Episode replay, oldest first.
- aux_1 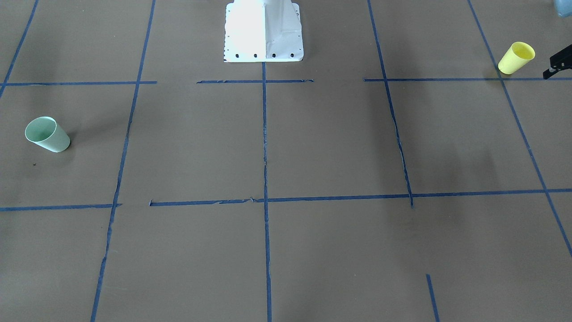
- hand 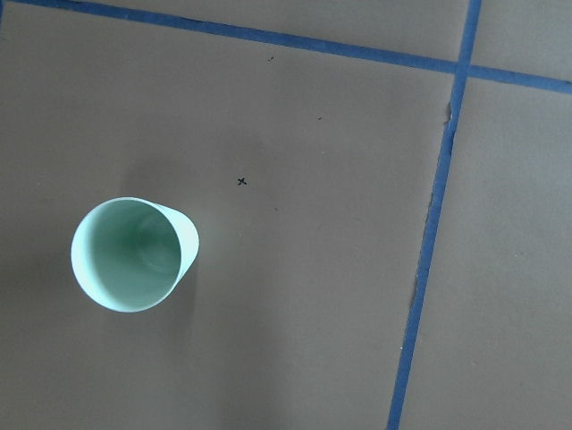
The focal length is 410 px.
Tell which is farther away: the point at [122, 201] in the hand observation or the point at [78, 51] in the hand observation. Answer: the point at [78, 51] in the hand observation
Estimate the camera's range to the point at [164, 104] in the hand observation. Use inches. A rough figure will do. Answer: 14 inches
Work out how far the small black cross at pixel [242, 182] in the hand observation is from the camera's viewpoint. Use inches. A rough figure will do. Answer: 14 inches
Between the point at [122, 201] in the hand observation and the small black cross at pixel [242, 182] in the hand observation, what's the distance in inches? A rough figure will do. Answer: 4 inches
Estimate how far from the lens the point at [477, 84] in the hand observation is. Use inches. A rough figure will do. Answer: 13 inches
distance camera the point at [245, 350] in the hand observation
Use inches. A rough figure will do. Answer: 14 inches
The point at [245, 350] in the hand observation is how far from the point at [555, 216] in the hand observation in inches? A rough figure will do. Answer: 11 inches
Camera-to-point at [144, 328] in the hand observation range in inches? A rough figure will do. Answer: 14 inches
